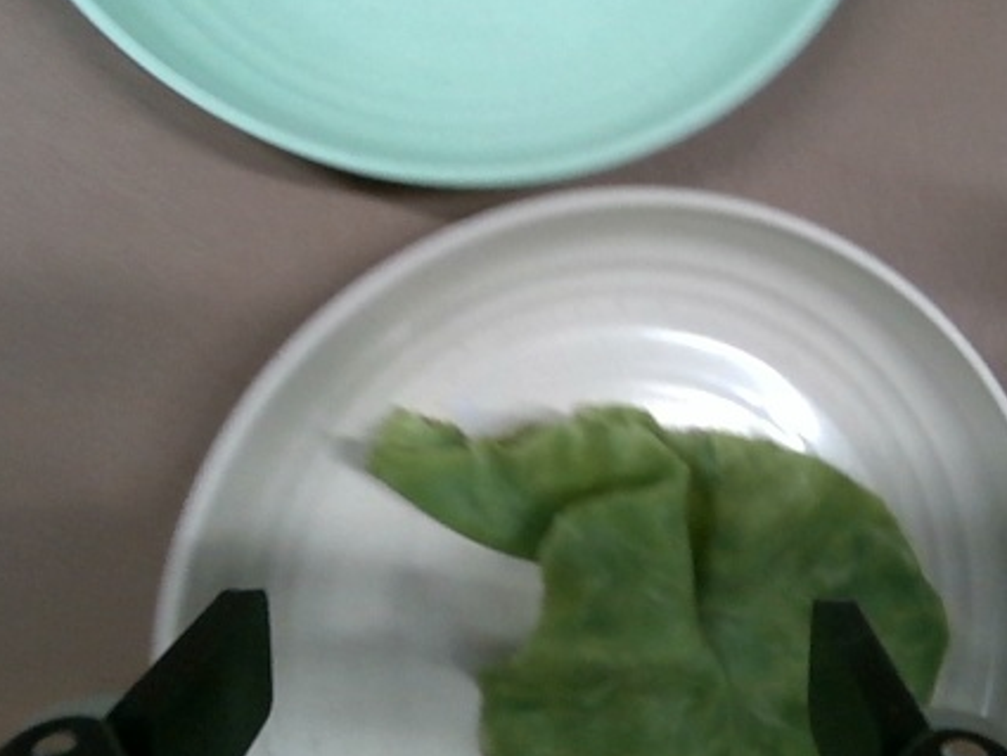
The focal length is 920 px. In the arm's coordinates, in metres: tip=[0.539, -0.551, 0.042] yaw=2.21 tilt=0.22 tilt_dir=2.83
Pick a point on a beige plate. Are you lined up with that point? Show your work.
Beige plate: at (617, 297)
Going straight down, the gripper lands at: (520, 576)
Error right in the image ≈ 0.023 m
Error up in the image ≈ 0.063 m
Image right, in the arm's axes = (cos(yaw), sin(yaw)) = (cos(2.21), sin(2.21)) = (-0.597, 0.803)
Image up, in the arm's axes = (-sin(yaw), cos(yaw)) = (-0.803, -0.597)
Move = error right × image right + error up × image up = 0.023 × (-0.597, 0.803) + 0.063 × (-0.803, -0.597) = (-0.064, -0.019) m
Target = tip + move = (0.539, -0.551) + (-0.064, -0.019) = (0.475, -0.570) m
Length of the move = √((-0.064)² + (-0.019)²) = 0.067 m
Lined up (within 0.02 m)? 0.067 ≥ 0.02, so no
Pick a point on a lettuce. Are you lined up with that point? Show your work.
Lettuce: at (666, 629)
Going straight down, the gripper lands at: (520, 576)
Error right in the image ≈ 0.029 m
Error up in the image ≈ -0.008 m
Image right, in the arm's axes = (cos(yaw), sin(yaw)) = (cos(2.21), sin(2.21)) = (-0.597, 0.803)
Image up, in the arm's axes = (-sin(yaw), cos(yaw)) = (-0.803, -0.597)
Move = error right × image right + error up × image up = 0.029 × (-0.597, 0.803) + (-0.008) × (-0.803, -0.597) = (-0.011, 0.028) m
Target = tip + move = (0.539, -0.551) + (-0.011, 0.028) = (0.528, -0.523) m
Length of the move = √((-0.011)² + 0.028²) = 0.030 m
Lined up (within 0.02 m)? 0.030 ≥ 0.02, so no
